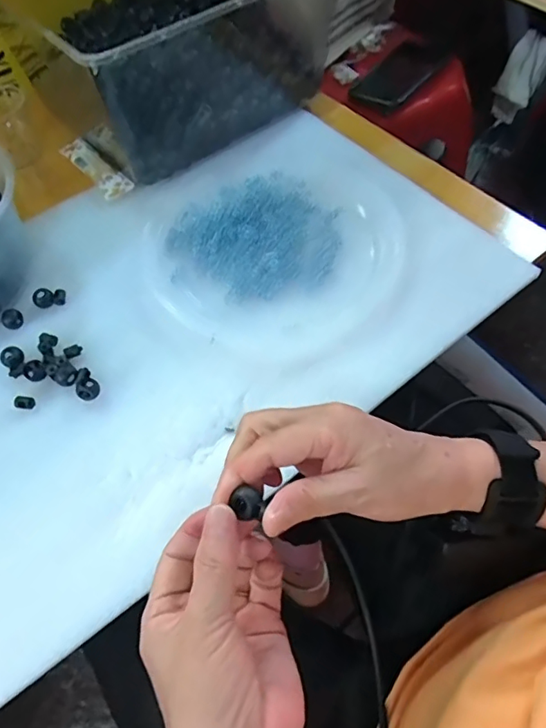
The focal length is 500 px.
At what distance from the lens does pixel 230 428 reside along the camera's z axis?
407 millimetres

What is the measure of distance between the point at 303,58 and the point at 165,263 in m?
0.340

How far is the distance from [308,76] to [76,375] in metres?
0.470

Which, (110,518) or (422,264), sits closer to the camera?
(110,518)

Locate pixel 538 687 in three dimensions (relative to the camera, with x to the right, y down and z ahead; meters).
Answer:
(0.143, 0.174, 0.272)

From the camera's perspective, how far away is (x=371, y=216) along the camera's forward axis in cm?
51.1

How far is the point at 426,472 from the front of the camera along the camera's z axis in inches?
11.17

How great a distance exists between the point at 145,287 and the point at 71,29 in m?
0.409

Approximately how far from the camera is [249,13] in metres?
0.574

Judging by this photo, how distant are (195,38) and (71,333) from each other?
14.18 inches

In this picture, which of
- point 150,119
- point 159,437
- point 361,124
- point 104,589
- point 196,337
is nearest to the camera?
point 104,589

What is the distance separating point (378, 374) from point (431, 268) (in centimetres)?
13.5

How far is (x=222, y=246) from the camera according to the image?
1.612 ft

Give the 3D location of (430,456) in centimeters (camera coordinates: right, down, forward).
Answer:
(9.1, 5.3, 29.0)

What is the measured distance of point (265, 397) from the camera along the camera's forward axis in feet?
1.388

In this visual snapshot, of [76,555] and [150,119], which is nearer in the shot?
[76,555]

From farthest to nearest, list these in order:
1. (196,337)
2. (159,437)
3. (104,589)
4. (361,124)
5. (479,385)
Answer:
(479,385) → (361,124) → (196,337) → (159,437) → (104,589)

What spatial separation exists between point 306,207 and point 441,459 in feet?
1.063

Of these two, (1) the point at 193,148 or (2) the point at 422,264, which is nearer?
(2) the point at 422,264

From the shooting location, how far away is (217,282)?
1.550ft

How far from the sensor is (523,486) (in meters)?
0.298

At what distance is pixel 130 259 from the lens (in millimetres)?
491

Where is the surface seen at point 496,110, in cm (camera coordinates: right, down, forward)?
(39.4, -44.7, 89.0)
